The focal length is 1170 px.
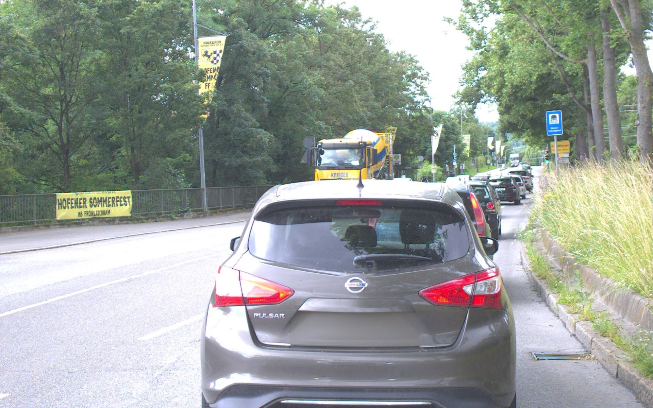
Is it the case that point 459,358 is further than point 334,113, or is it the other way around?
point 334,113

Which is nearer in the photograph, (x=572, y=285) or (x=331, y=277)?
(x=331, y=277)

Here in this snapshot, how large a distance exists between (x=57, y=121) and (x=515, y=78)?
2156cm

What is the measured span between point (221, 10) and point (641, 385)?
53217 mm

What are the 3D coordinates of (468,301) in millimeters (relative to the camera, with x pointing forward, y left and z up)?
(6121, -758, -531)

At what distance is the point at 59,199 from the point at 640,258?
34028 mm

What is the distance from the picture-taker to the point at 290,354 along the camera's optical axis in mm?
6058

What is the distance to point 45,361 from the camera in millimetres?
9834

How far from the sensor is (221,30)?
5199cm

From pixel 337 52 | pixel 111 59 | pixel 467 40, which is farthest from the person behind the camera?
pixel 337 52

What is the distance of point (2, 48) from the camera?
41.7 meters

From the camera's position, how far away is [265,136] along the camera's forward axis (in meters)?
54.4

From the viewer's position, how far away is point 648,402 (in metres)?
7.90

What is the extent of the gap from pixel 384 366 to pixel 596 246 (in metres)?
9.15

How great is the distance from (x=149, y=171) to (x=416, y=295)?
135ft

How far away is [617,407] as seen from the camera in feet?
26.0

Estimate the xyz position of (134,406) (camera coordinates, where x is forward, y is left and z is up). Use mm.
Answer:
(7866, 1282, -1386)

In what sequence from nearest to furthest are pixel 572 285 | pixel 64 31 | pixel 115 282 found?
1. pixel 572 285
2. pixel 115 282
3. pixel 64 31

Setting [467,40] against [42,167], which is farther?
[42,167]

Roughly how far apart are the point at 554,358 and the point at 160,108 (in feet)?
120

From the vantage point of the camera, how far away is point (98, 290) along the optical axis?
52.9 ft

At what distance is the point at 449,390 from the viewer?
590 cm

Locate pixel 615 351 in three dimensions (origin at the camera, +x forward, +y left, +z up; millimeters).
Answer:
(9490, -2373, -1226)
